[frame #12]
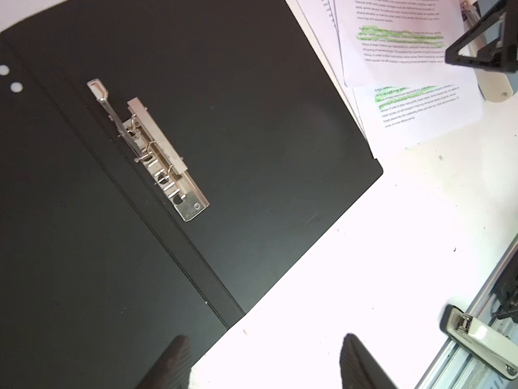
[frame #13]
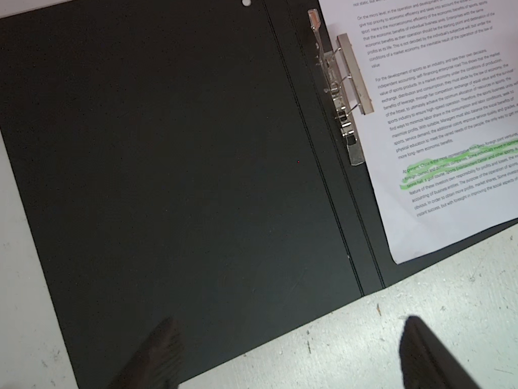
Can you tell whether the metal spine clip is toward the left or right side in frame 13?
Right
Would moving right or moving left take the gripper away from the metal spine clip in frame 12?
Right
